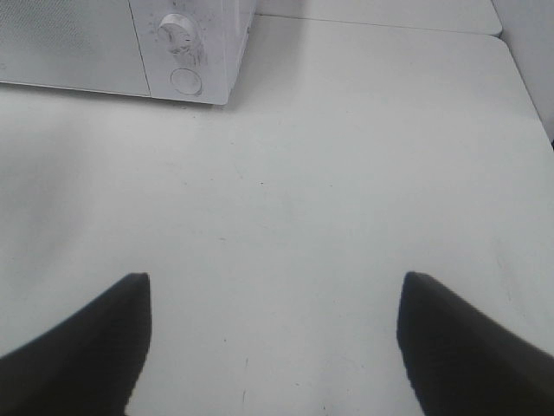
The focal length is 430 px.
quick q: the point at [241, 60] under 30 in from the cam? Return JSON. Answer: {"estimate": true}
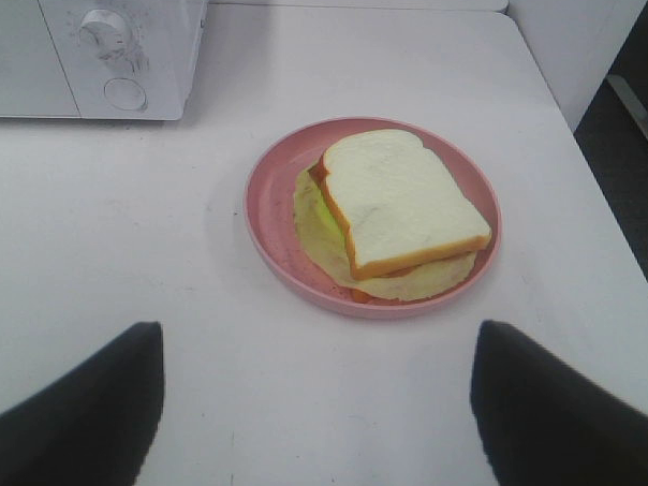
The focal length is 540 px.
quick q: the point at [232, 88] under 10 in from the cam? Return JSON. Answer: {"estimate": false}
